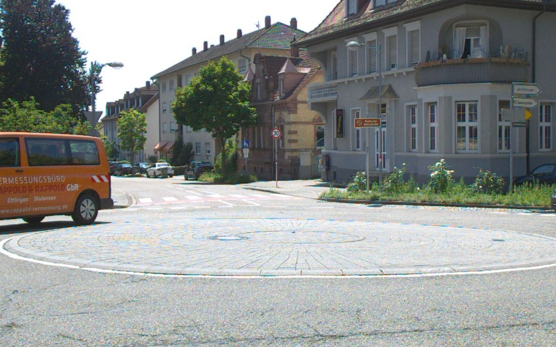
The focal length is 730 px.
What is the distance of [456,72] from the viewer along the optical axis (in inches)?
1236

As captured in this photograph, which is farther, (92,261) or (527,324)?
(92,261)

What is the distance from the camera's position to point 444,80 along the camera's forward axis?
1249 inches

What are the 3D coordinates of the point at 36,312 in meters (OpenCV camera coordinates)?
(-2.25, 1.24, 6.94)

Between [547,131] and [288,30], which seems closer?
[547,131]

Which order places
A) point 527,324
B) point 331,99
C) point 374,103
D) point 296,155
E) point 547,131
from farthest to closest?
1. point 296,155
2. point 331,99
3. point 374,103
4. point 547,131
5. point 527,324

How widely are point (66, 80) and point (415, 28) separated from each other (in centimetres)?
3221

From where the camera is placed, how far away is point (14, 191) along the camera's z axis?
14749 mm

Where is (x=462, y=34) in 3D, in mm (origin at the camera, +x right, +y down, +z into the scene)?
(8529, -6141, 33056)

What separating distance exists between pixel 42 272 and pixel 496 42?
2724cm

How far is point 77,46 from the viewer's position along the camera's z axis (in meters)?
56.1

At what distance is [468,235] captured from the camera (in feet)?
45.9

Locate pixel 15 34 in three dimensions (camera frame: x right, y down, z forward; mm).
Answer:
(-19140, -9659, 53721)

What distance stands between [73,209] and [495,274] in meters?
10.2

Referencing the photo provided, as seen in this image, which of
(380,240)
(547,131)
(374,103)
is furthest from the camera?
(374,103)

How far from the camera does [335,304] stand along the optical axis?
23.1 ft

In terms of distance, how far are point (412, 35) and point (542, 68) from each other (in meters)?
6.37

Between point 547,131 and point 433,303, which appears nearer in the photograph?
point 433,303

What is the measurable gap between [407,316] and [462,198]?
1758 cm

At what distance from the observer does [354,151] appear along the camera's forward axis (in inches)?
1595

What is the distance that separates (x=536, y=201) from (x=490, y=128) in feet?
28.1

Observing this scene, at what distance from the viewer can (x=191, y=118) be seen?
178 feet

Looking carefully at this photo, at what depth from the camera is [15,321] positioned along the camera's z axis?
660 cm
